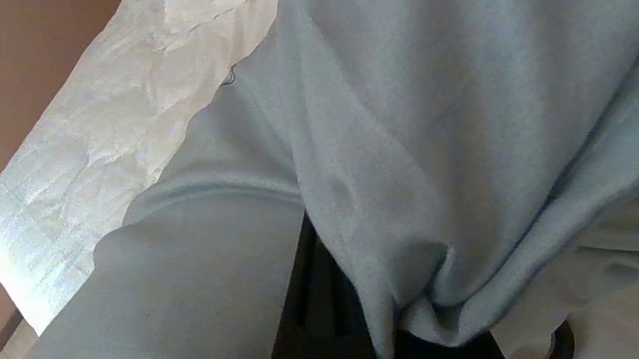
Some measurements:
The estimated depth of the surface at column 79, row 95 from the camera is 1232mm.
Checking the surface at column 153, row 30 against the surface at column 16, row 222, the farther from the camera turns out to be the surface at column 153, row 30.
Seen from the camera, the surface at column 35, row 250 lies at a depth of 869mm.
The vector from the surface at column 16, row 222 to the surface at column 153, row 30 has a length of 514mm.
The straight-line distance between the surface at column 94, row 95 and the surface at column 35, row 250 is 440mm.
